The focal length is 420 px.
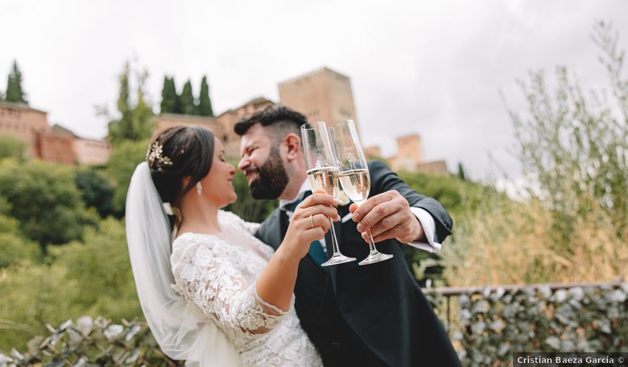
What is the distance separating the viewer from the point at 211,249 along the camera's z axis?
5.02 ft

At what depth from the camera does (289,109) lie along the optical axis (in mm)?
2045

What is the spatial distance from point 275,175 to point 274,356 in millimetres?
756

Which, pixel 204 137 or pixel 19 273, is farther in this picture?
pixel 19 273

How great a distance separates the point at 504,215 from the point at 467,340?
222cm

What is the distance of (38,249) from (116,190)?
944 centimetres

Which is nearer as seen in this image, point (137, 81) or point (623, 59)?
point (623, 59)

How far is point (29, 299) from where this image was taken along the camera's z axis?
7.60 m

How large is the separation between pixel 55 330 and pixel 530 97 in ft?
14.4

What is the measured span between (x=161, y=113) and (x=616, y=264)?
125 ft

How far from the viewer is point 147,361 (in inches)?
80.6

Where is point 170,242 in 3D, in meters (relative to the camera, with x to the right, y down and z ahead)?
(-0.63, 0.26, 1.85)

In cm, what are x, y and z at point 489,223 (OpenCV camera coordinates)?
(184, 42, 445)

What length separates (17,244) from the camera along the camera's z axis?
61.0ft

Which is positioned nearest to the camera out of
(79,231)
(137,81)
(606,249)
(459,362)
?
(459,362)

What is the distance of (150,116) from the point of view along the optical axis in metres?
32.0

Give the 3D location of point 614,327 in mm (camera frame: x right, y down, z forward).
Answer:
(1869, 896, 2641)

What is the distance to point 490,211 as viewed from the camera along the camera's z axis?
16.4ft

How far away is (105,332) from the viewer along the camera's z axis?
6.70 feet

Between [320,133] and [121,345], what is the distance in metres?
1.60

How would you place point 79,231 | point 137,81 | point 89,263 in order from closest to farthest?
point 89,263 < point 79,231 < point 137,81

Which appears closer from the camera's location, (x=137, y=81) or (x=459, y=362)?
(x=459, y=362)

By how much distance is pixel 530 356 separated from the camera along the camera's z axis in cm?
271
